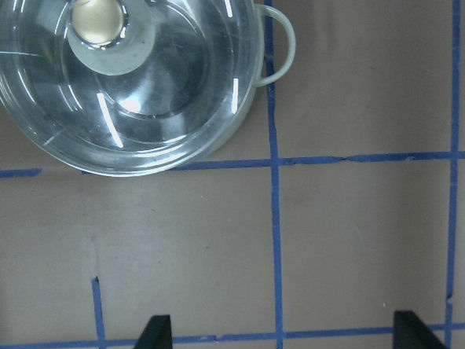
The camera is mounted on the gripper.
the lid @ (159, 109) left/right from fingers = left by 12.0 cm
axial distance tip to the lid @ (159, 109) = 27.5 cm
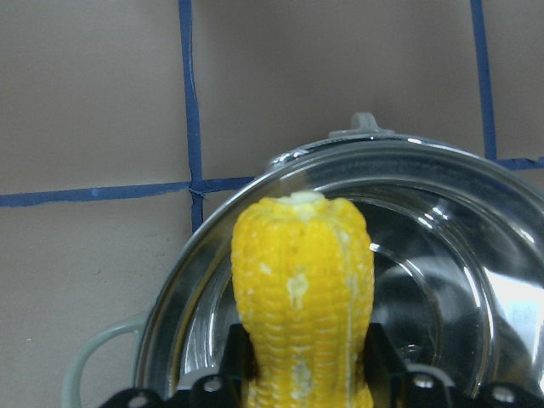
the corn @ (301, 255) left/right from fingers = left by 0.3 cm
